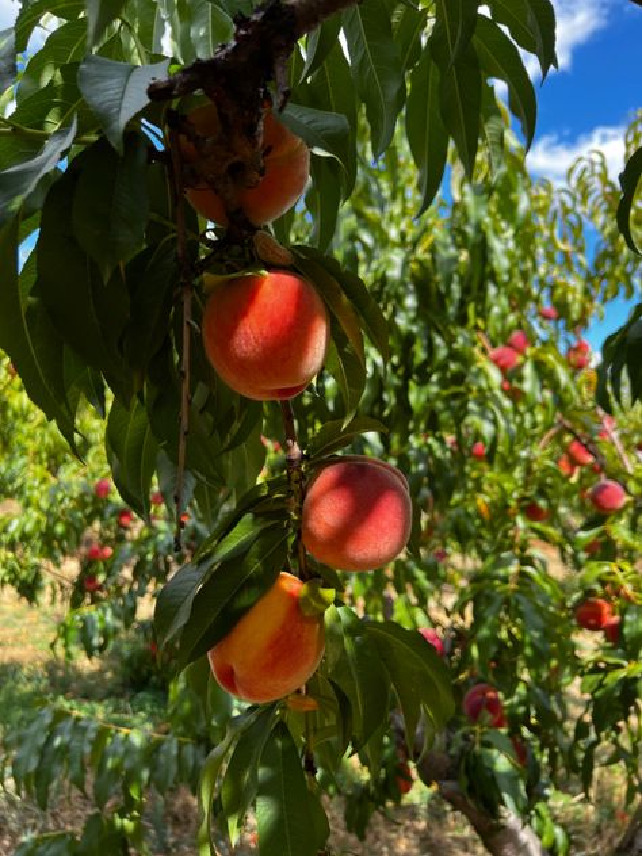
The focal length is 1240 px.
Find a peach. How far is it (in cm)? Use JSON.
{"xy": [270, 646], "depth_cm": 69.5}
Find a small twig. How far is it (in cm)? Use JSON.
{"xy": [188, 323], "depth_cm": 63.3}
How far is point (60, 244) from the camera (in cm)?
61.8
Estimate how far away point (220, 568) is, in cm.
70.9
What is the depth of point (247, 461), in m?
0.843
